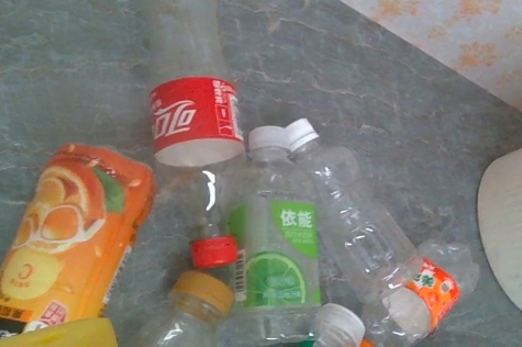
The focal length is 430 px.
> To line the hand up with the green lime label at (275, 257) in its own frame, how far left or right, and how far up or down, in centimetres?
Move 4 cm to the left and 11 cm down.
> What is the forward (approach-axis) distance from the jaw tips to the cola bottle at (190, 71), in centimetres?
Roughly 22 cm ahead of the tips.
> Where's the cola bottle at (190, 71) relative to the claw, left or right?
The cola bottle at (190, 71)? left.
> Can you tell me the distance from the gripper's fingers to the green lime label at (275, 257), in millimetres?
Estimated at 204 mm.
